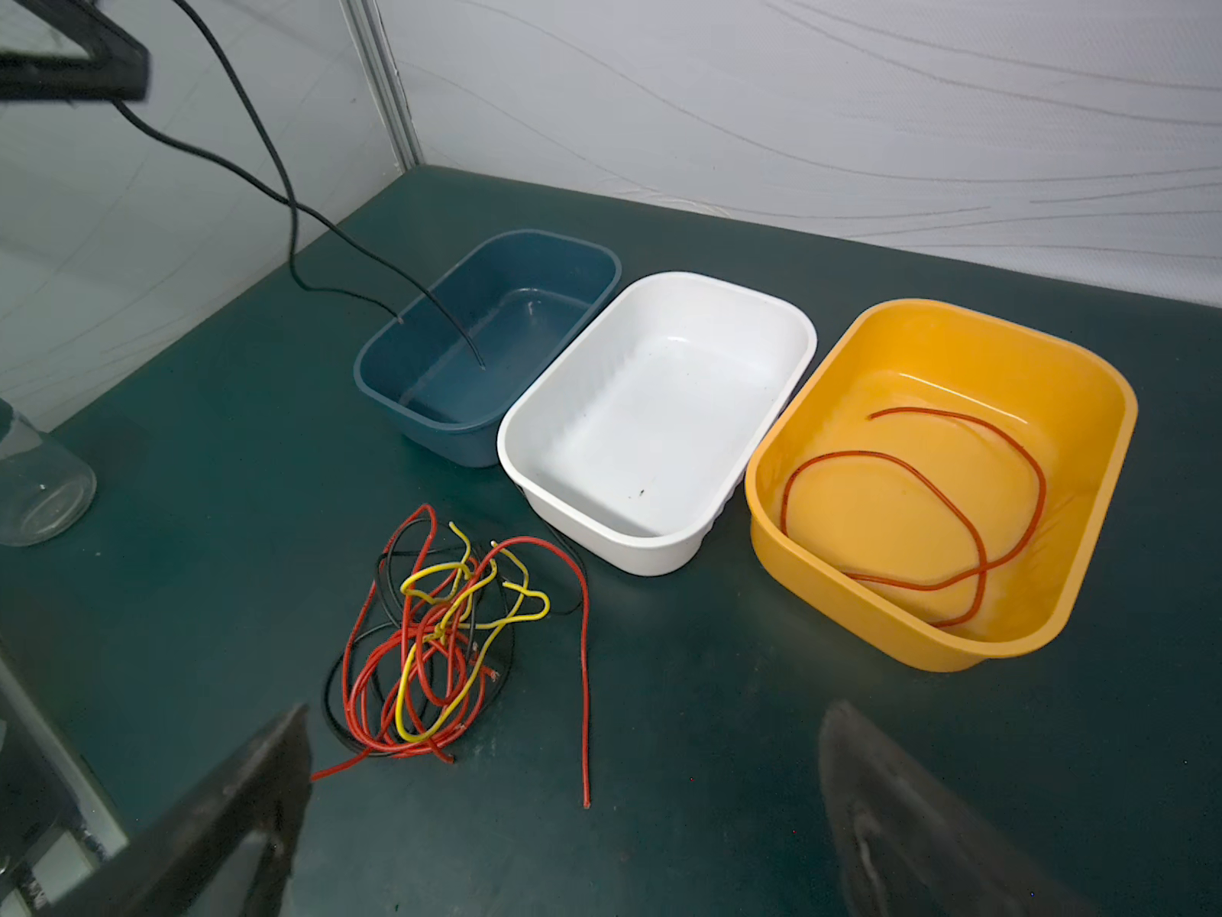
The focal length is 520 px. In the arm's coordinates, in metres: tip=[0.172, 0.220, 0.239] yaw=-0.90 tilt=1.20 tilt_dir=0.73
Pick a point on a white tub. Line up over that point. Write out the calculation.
White tub: pixel (634, 431)
Where the gripper would land: (626, 860)
Offset right in the picture ≈ 0.032 m
Offset up in the picture ≈ 0.270 m
Picture right, in the arm's axes = (cos(yaw), sin(yaw)) = (cos(-0.90), sin(-0.90)) = (0.622, -0.783)
Picture up, in the arm's axes = (-sin(yaw), cos(yaw)) = (0.783, 0.622)
Move = offset right · picture right + offset up · picture up = 0.032 · (0.622, -0.783) + 0.270 · (0.783, 0.622) = (0.231, 0.143) m
Target = tip + move = (0.172, 0.220) + (0.231, 0.143) = (0.403, 0.363) m
Distance to move = √(0.231² + 0.143²) = 0.272 m
Already lined up (within 0.02 m)? 0.272 ≥ 0.02, so no
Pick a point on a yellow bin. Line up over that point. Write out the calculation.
Yellow bin: pixel (919, 354)
Where the gripper would land: (626, 860)
Offset right in the picture ≈ 0.259 m
Offset up in the picture ≈ 0.292 m
Picture right, in the arm's axes = (cos(yaw), sin(yaw)) = (cos(-0.90), sin(-0.90)) = (0.622, -0.783)
Picture up, in the arm's axes = (-sin(yaw), cos(yaw)) = (0.783, 0.622)
Move = offset right · picture right + offset up · picture up = 0.259 · (0.622, -0.783) + 0.292 · (0.783, 0.622) = (0.390, -0.021) m
Target = tip + move = (0.172, 0.220) + (0.390, -0.021) = (0.562, 0.199) m
Distance to move = √(0.390² + (-0.021)²) = 0.391 m
Already lined up (within 0.02 m)? 0.391 ≥ 0.02, so no
